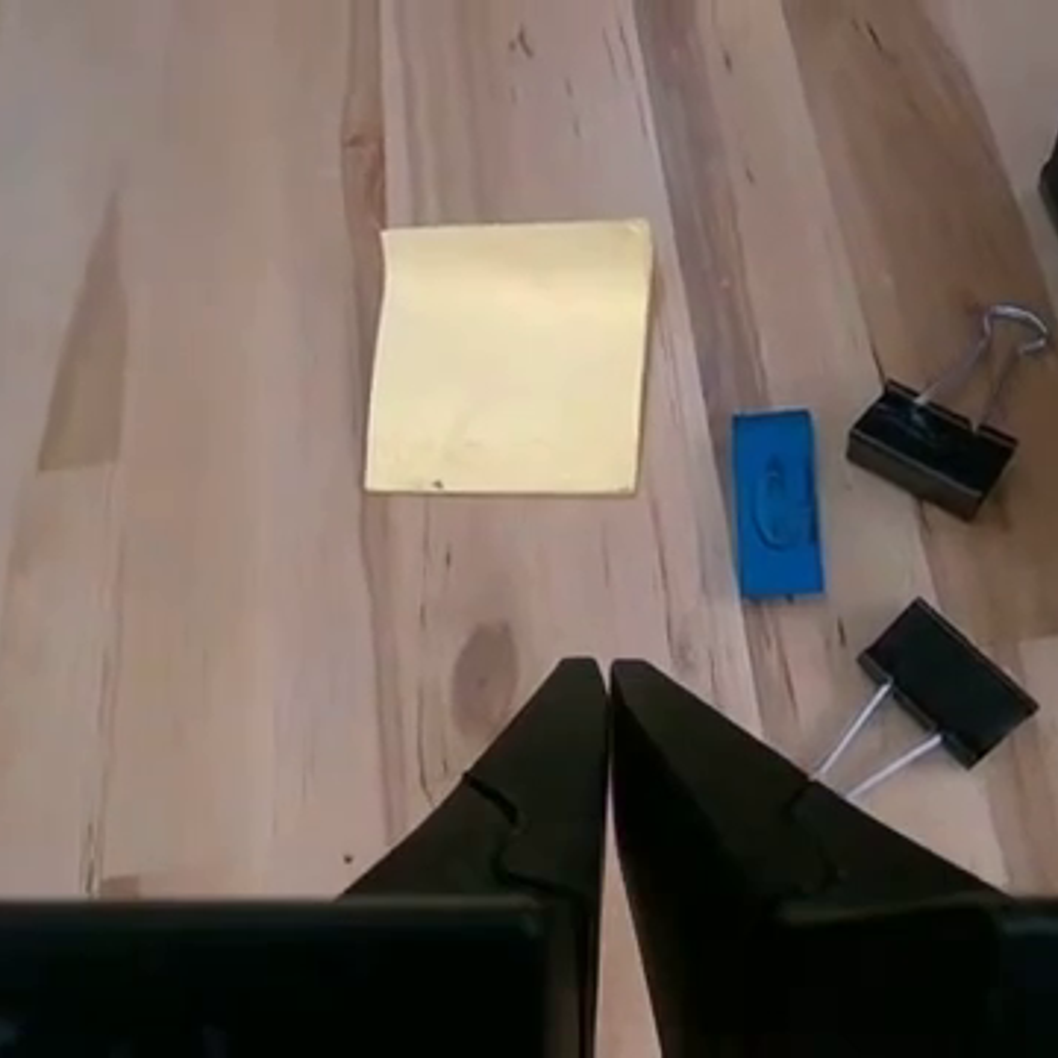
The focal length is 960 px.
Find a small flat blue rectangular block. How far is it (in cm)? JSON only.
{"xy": [774, 504], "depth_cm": 23.0}
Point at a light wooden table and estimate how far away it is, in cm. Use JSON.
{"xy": [157, 589], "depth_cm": 27.8}
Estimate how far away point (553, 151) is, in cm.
29.6
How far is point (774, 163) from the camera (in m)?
0.273
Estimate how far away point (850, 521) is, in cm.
23.0
